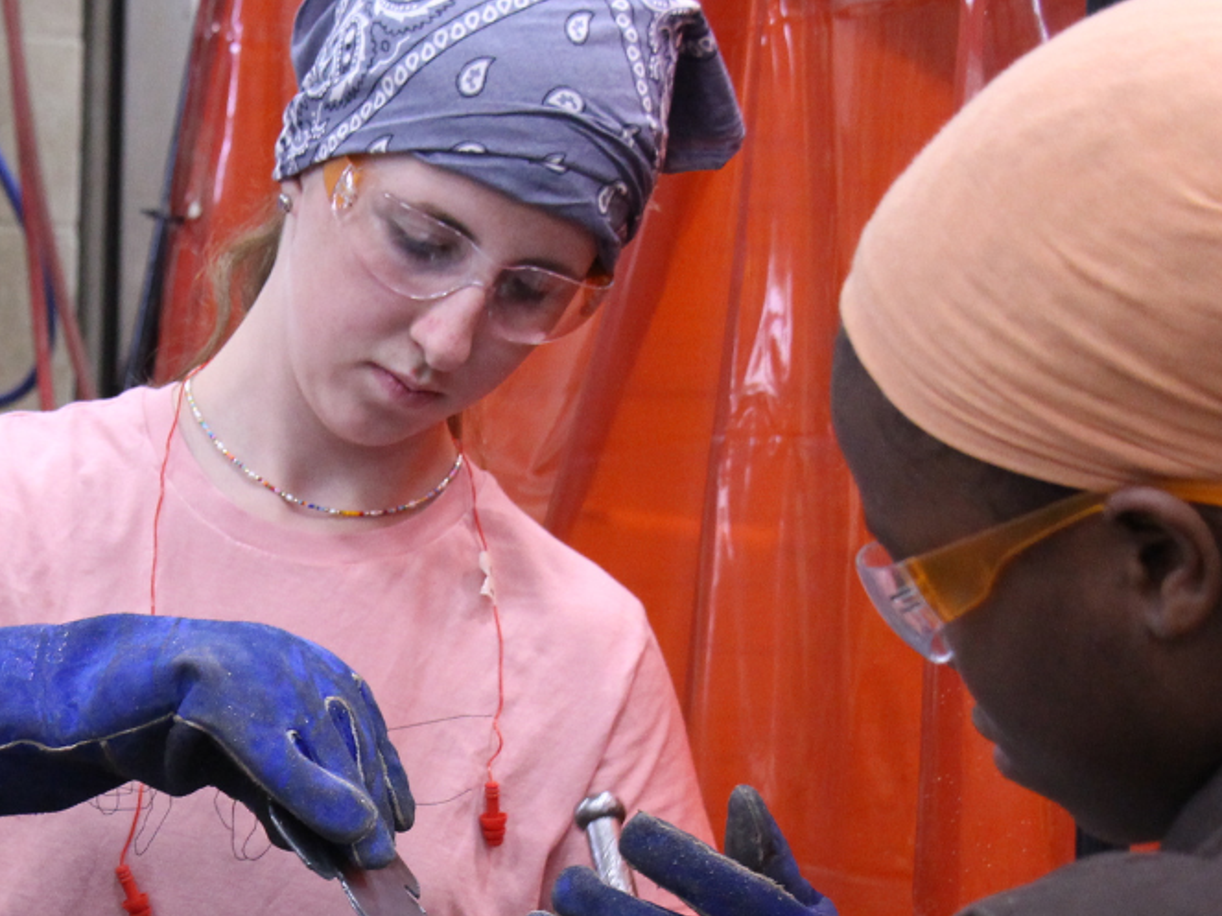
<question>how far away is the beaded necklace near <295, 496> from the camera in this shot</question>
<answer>168.6 cm</answer>
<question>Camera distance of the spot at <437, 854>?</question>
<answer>165.2 cm</answer>
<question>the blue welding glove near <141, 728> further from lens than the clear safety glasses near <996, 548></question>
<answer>Yes</answer>
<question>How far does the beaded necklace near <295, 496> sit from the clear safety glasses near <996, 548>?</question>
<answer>67.2 cm</answer>
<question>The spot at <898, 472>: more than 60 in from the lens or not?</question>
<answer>No</answer>
